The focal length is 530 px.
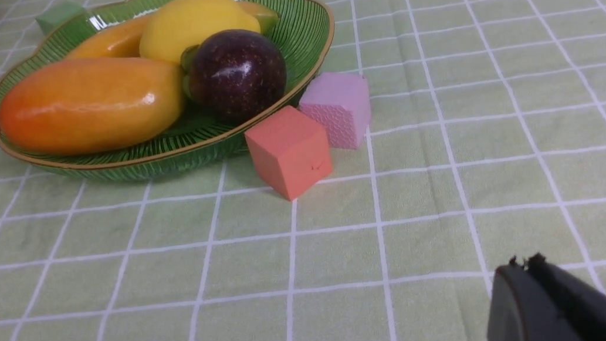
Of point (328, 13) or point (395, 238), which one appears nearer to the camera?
point (395, 238)

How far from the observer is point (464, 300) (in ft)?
0.80

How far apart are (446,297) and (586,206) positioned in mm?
91

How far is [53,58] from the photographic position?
439 mm

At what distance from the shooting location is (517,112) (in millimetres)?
333

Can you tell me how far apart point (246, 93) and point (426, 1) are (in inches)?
8.50

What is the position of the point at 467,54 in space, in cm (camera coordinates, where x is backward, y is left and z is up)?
(-38.9, -12.1, 8.5)

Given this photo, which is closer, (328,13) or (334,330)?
(334,330)

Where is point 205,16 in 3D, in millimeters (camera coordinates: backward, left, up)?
(-373, 67, 107)

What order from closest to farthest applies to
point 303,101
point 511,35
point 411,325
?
1. point 411,325
2. point 303,101
3. point 511,35

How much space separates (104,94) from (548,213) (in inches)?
10.52

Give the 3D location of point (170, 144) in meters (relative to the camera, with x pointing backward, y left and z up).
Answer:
(-0.370, 0.091, 0.018)

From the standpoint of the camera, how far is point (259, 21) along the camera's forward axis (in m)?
0.43

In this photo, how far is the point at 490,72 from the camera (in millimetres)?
368

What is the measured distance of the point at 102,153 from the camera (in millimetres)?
365

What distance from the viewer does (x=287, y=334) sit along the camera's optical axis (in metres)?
0.25

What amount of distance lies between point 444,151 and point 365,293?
4.30 inches

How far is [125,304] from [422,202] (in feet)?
0.55

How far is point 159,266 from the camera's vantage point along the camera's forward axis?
29.6 cm

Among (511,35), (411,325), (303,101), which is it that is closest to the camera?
(411,325)

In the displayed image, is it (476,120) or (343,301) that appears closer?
(343,301)

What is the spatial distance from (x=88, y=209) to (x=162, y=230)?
0.197 ft

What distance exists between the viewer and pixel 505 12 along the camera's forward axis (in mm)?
423
